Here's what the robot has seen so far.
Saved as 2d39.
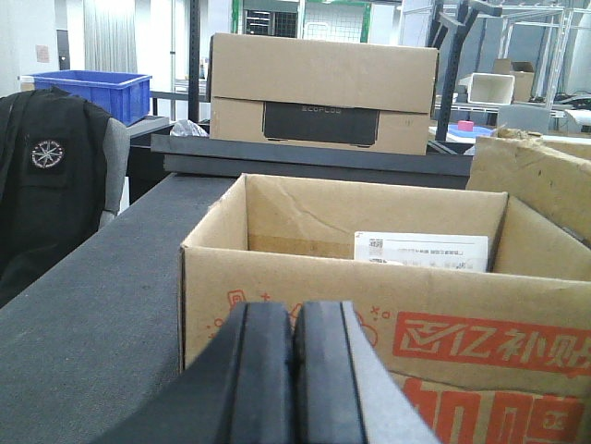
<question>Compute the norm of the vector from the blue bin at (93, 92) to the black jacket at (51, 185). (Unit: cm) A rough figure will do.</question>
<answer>around 59 cm</answer>
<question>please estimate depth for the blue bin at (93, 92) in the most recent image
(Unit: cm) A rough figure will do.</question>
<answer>around 156 cm</answer>
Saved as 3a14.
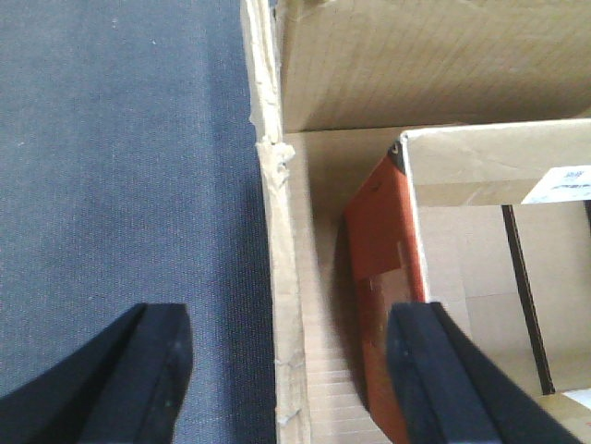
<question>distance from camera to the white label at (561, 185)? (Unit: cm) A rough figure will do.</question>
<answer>around 26 cm</answer>
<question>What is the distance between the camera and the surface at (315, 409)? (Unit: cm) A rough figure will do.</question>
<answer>around 28 cm</answer>
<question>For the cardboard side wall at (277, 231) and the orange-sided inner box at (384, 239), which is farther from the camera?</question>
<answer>the orange-sided inner box</answer>
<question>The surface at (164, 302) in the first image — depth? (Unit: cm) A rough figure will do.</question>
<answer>around 47 cm</answer>
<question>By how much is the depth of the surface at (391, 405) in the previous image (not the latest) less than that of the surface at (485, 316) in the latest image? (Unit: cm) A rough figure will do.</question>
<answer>24 cm</answer>
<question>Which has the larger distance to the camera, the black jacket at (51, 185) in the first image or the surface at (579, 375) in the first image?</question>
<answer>the black jacket at (51, 185) in the first image</answer>
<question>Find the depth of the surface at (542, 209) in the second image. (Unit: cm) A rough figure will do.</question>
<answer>around 34 cm</answer>
